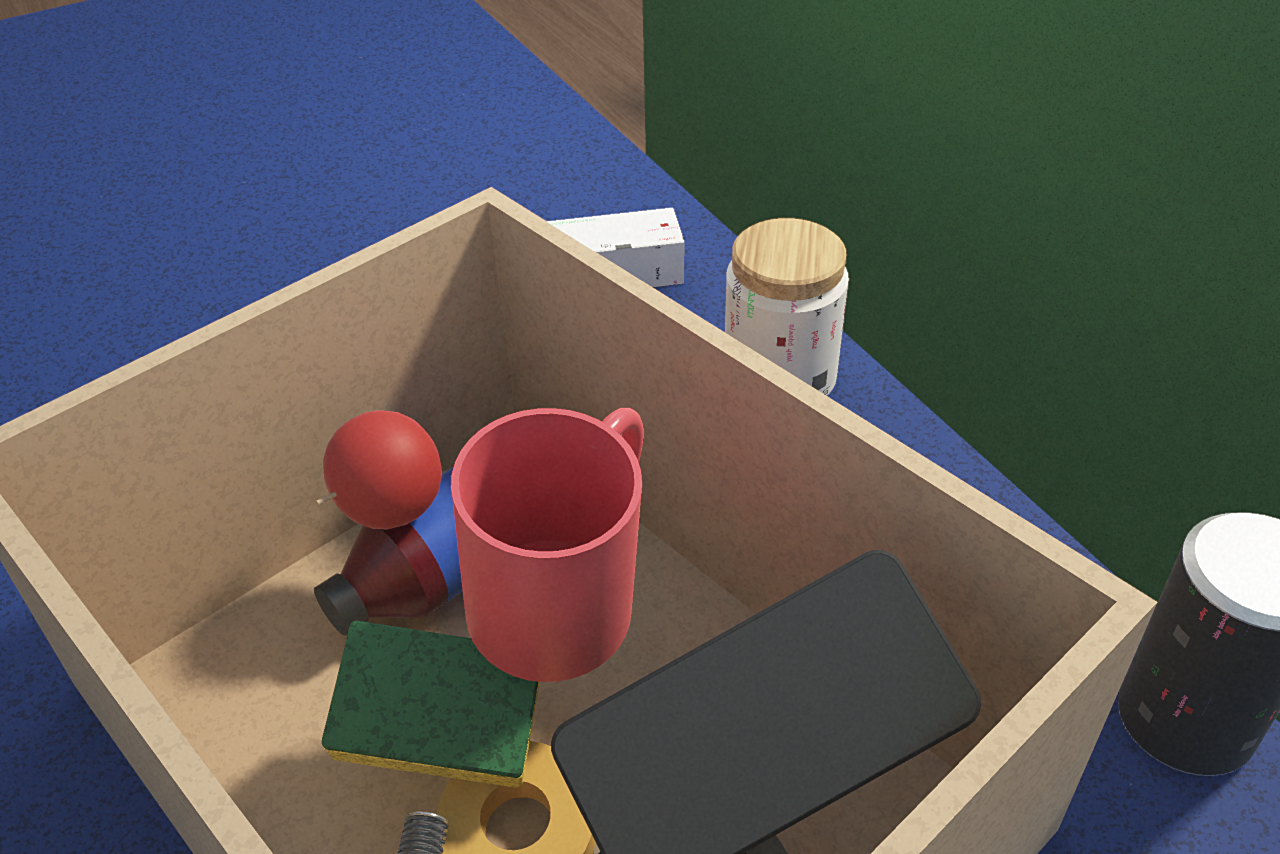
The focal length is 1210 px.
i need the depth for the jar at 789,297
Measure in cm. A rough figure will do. 71
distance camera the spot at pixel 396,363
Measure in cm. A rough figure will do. 66
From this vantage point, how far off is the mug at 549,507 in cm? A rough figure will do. 56
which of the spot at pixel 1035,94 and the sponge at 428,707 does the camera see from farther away spot at pixel 1035,94
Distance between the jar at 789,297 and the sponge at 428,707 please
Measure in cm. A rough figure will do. 32
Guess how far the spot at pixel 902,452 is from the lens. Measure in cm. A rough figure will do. 51
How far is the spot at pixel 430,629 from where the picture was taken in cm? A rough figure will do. 65
